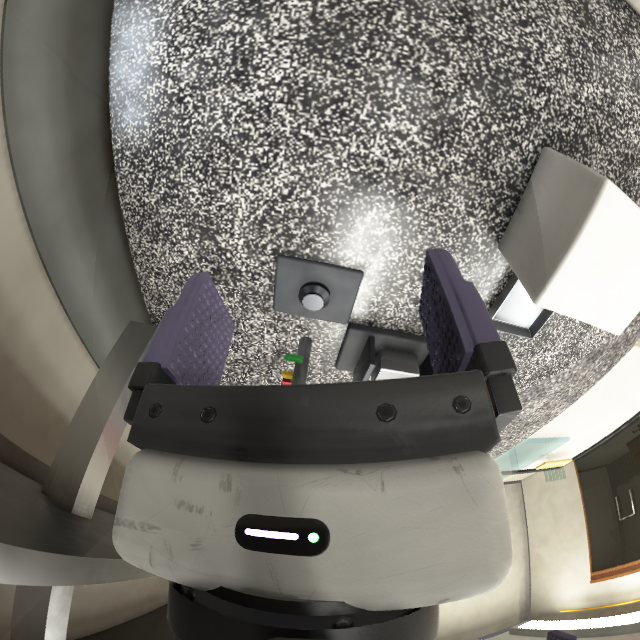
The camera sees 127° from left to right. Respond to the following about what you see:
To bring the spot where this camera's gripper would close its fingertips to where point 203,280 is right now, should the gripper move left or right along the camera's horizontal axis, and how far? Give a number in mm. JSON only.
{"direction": "left", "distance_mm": 50}

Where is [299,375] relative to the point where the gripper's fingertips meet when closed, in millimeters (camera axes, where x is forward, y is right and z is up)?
(221, -25, -82)

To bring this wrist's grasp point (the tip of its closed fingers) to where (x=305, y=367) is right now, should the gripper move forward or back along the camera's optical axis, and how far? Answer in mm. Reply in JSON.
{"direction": "forward", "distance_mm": 233}

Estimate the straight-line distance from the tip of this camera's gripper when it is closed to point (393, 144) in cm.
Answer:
28.7

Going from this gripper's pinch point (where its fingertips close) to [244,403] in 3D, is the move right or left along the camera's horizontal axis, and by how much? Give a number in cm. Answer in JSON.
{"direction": "left", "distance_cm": 1.8}

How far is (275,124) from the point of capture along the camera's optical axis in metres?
0.304

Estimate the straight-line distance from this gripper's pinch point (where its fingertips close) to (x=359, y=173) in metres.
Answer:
0.281

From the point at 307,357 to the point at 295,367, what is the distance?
0.023 meters

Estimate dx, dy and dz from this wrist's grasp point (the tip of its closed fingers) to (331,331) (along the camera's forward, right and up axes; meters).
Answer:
(0.423, 0.023, -0.035)

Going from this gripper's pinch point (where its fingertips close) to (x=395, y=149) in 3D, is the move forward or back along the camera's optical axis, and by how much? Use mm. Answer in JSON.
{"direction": "forward", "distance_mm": 182}

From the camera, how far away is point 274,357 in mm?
631

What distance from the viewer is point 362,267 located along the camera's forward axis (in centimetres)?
44.6

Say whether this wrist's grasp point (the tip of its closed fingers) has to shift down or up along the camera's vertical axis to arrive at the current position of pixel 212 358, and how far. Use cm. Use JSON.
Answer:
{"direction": "down", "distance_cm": 3.0}

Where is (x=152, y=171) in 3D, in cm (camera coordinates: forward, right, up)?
(35.1, -25.7, 22.8)

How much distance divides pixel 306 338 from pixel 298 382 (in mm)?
72

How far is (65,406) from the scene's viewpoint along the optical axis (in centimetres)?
72.8

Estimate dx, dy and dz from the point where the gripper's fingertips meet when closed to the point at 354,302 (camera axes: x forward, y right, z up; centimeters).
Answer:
(35.4, 5.9, 1.6)

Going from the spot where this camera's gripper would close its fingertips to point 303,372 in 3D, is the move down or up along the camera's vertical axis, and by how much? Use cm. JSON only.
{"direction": "down", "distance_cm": 7.9}

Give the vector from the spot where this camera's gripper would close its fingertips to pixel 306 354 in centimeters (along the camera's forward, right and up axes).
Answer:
(24.7, -1.7, -5.8)
